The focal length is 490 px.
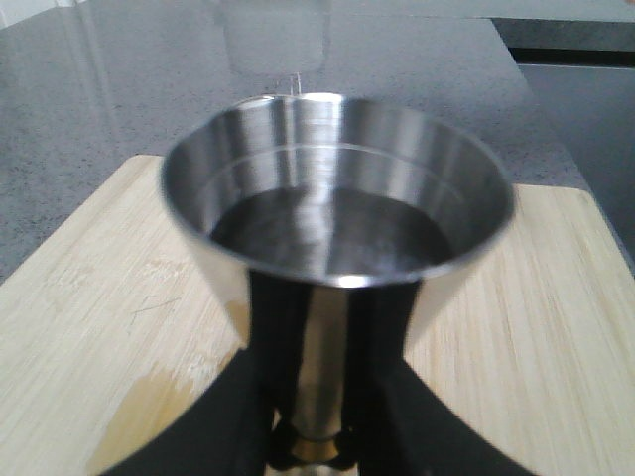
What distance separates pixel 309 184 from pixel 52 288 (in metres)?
0.177

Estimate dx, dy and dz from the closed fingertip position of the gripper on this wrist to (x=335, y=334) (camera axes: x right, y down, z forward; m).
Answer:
(0.003, -0.019, -0.058)

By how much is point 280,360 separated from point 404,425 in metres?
0.023

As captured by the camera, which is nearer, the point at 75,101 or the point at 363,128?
the point at 363,128

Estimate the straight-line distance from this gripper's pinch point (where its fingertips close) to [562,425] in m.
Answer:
0.099

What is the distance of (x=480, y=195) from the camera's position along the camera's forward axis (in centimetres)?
7.7

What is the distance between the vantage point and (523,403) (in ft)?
0.553

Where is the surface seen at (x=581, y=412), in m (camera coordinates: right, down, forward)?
(0.088, 0.065, 0.166)

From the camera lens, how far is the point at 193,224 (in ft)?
0.235

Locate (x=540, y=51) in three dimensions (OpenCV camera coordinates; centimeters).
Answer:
(31.5, -23.7, 70.0)

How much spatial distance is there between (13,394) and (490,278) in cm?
19.3

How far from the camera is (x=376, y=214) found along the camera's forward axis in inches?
3.51

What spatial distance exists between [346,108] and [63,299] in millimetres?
178

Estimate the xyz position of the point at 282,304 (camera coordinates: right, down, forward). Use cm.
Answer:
(-0.4, 1.0, 5.6)

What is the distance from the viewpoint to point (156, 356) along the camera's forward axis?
0.187 metres

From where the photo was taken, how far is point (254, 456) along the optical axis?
0.065 meters

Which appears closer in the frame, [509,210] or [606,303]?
[509,210]

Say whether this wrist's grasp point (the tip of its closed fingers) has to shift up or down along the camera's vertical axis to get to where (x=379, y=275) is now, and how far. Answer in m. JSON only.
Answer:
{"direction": "up", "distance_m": 0.024}

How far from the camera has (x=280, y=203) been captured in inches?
3.43

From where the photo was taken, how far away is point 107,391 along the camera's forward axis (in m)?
0.175

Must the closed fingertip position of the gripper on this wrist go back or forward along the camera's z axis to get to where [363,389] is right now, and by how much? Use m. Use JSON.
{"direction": "back", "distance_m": 0.041}

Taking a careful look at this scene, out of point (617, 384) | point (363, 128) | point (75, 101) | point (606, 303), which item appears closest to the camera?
point (363, 128)

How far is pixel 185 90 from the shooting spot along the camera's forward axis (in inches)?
18.12

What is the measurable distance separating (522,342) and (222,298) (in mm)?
159

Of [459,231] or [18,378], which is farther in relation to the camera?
[18,378]

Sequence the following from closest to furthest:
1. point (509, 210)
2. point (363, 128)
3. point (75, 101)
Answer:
1. point (509, 210)
2. point (363, 128)
3. point (75, 101)
